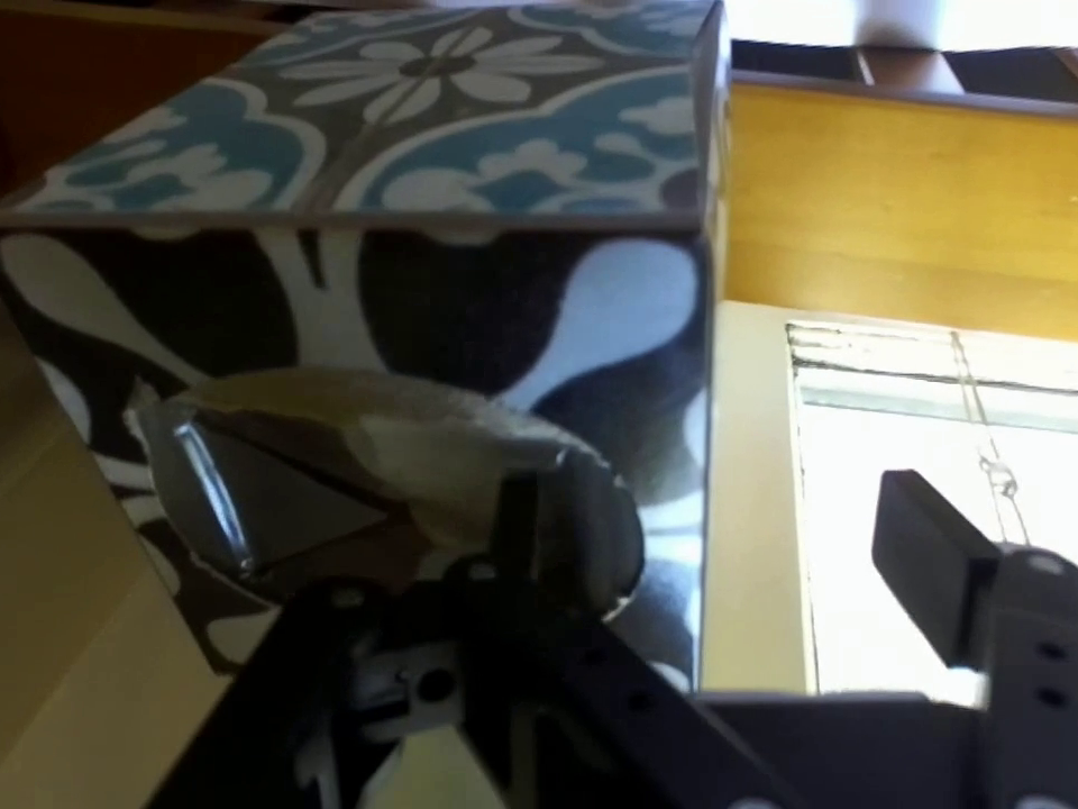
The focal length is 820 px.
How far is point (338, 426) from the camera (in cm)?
12.8
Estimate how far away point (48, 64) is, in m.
0.249
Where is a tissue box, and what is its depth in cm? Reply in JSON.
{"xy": [413, 203], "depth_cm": 11.0}
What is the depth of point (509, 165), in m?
0.117
